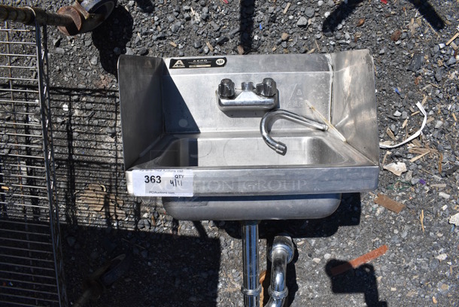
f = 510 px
From the camera, the faucet located at (x=284, y=116) is more distant than the lot number tag located at (x=162, y=183) by seven inches.
The point at (x=458, y=10) and the faucet located at (x=284, y=116) are seventeen inches apart.
The estimated depth of the sink basin located at (x=234, y=143) from the camera is thirty-eight inches.
Looking through the camera, the point at (x=257, y=140) is about thirty-eight inches away.
Measured from the camera, the point at (x=458, y=10) is forty-one inches away.
The z-distance from the camera to the point at (x=7, y=115) is forty-four inches.
